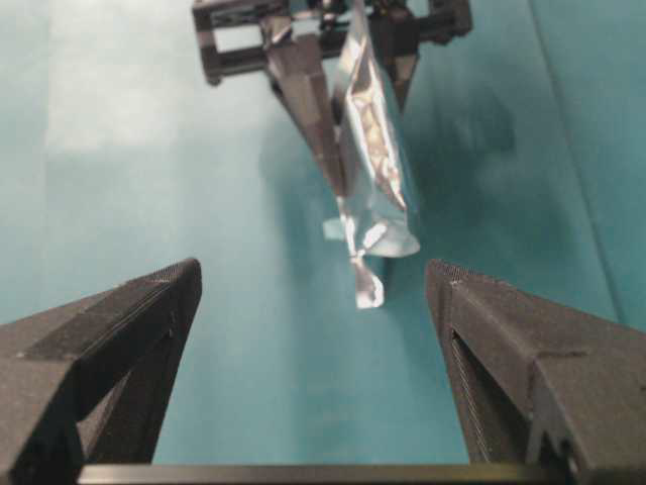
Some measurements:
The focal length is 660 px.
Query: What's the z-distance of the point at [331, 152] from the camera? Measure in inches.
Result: around 14 in
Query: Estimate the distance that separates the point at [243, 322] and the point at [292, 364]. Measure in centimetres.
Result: around 4 cm
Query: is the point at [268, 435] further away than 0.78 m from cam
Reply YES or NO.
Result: NO
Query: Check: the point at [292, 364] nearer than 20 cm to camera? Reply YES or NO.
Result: NO
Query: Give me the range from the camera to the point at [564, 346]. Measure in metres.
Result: around 0.09 m
